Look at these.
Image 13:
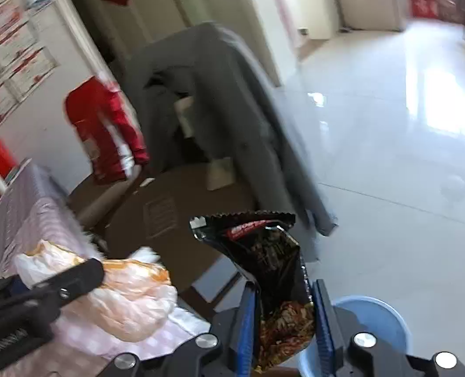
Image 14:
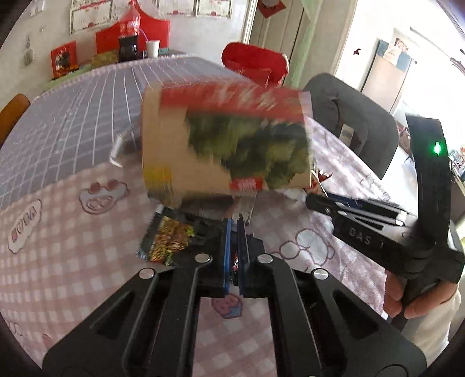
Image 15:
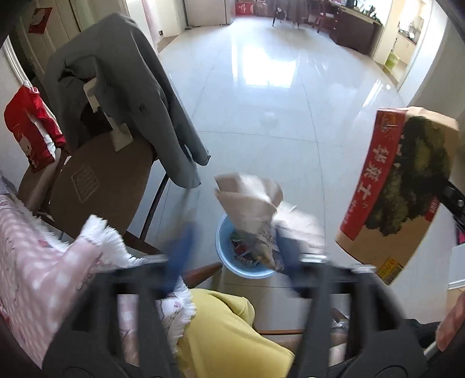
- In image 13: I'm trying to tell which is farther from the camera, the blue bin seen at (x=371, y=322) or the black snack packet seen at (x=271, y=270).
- The blue bin.
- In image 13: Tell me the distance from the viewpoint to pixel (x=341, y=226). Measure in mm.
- Looks like 942 millimeters.
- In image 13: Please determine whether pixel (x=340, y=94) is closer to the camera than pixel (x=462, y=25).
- yes
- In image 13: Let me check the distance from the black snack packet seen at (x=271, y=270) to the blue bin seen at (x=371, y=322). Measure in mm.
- About 565 millimeters, straight-line.
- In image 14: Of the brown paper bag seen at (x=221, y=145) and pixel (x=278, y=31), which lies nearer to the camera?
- The brown paper bag seen at (x=221, y=145) is closer to the camera.
